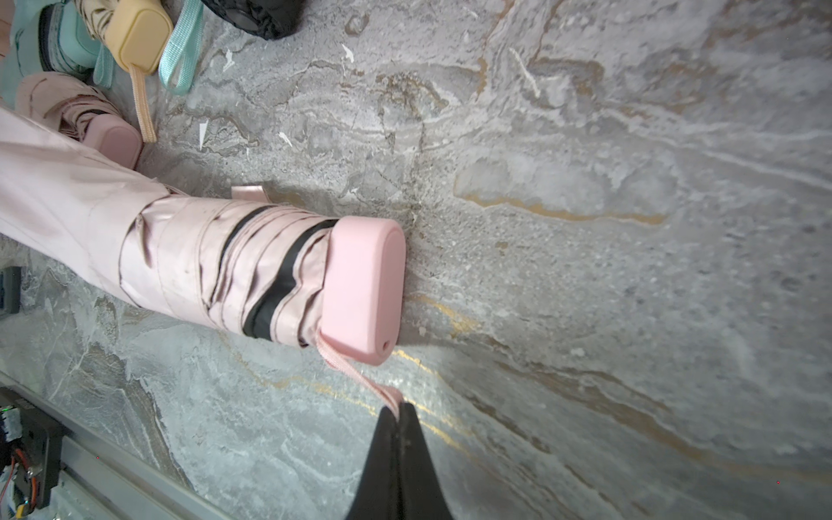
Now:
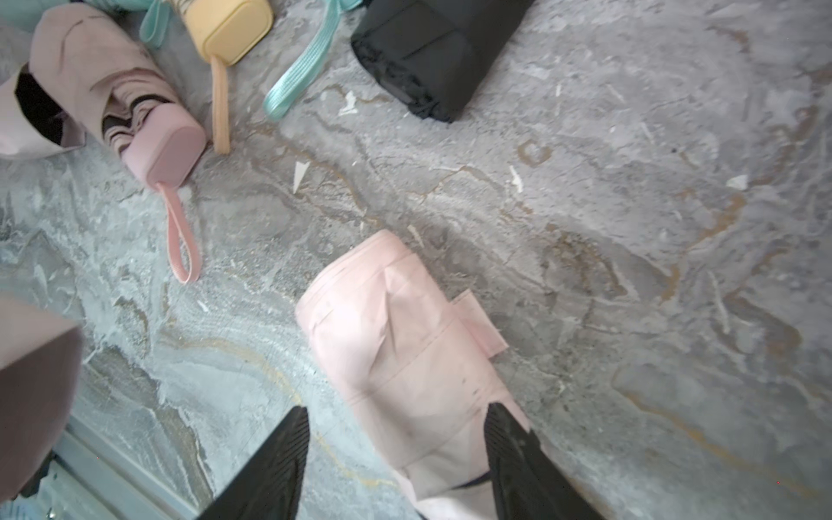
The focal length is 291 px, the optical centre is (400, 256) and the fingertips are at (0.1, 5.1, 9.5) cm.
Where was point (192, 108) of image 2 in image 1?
[132, 120]
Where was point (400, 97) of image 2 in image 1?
[249, 27]
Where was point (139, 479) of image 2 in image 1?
[120, 461]
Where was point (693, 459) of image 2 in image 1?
[540, 233]
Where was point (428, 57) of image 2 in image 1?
out of view
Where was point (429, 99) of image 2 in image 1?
[266, 17]
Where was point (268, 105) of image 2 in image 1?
[164, 81]
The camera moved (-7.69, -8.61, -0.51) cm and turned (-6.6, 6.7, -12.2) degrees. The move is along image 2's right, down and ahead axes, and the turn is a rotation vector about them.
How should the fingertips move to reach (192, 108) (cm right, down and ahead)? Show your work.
Same point in image 1: (132, 120)
Lens distortion: small
Corrected for the turn = (132, 120) rotated by (6.6, -6.7, 12.2) degrees = (83, -16)
Disparity in y = -16 - 108 = -124 px
Pixels from centre = -16 - 256 = -272 px
Depth = (focal length × move down - pixels from centre × move ahead) / disparity = (291 × (-8.61) - (-272) × (-0.51)) / (-124) = (-2505.51 - 138.72) / (-124) = -2644.23 / (-124) = 21.3 cm
Right of the camera ≈ -15.2 cm
Down from the camera ≈ -10.2 cm
From the fingertips = (right, down, depth) - fingertips = (-15.2, -10.2, 21.3) - (0.1, 5.1, 9.5) = (-15.3, -15.3, 11.8) cm
Between the fingers? no
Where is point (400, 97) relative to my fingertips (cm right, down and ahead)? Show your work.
Same point in image 1: (249, 27)
Lens distortion: small
Corrected for the turn = (249, 27) rotated by (6.6, -6.7, 12.2) degrees = (249, -89)
Disparity in y = -89 - 97 = -186 px
Pixels from centre = -89 - 256 = -345 px
Depth = (focal length × move down - pixels from centre × move ahead) / disparity = (291 × (-8.61) - (-345) × (-0.51)) / (-186) = (-2505.51 - 175.95) / (-186) = -2681.46 / (-186) = 14.4 cm
Right of the camera ≈ 0.0 cm
Down from the camera ≈ -7.3 cm
From the fingertips = (right, down, depth) - fingertips = (0.0, -7.3, 14.4) - (0.1, 5.1, 9.5) = (-0.1, -12.4, 4.9) cm
Between the fingers? no
